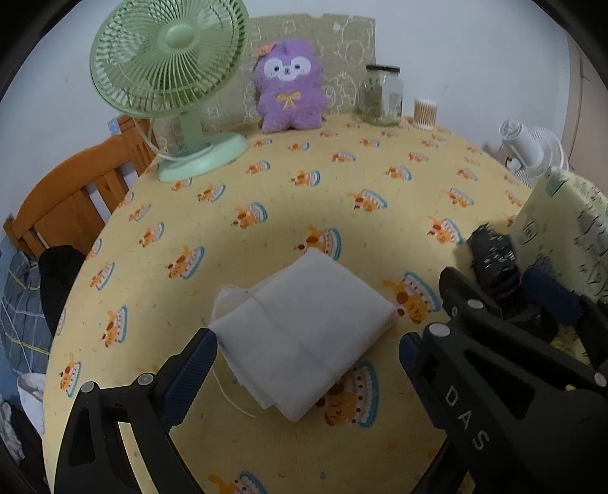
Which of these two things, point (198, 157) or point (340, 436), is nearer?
point (340, 436)

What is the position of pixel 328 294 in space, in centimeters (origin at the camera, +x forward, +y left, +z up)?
(12.7, -1.2, -1.6)

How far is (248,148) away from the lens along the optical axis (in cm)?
35.8

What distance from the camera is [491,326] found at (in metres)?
0.06

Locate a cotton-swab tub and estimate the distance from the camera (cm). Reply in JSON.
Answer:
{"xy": [426, 112], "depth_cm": 38.9}

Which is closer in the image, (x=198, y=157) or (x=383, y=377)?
(x=383, y=377)

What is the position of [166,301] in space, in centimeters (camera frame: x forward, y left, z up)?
(15.9, 11.0, -2.8)

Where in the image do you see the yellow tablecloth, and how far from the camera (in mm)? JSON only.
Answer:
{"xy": [342, 198], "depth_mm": 230}

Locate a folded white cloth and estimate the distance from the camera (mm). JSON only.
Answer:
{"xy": [304, 327], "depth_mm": 113}

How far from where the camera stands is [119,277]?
18.0 centimetres

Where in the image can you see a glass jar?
[382, 95]

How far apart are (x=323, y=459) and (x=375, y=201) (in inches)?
8.67

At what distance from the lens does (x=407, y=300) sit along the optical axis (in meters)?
0.15

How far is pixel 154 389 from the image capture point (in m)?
0.06

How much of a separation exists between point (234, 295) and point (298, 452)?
0.306 feet

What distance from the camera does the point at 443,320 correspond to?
13.3 centimetres

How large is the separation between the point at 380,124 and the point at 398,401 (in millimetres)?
493

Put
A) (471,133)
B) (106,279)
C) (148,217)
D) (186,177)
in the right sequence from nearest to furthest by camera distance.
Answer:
1. (106,279)
2. (148,217)
3. (186,177)
4. (471,133)

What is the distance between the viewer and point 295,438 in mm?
96

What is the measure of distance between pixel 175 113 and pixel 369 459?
0.39 meters

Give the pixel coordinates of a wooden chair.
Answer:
(76,190)

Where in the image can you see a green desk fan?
(171, 76)

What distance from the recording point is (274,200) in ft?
0.77
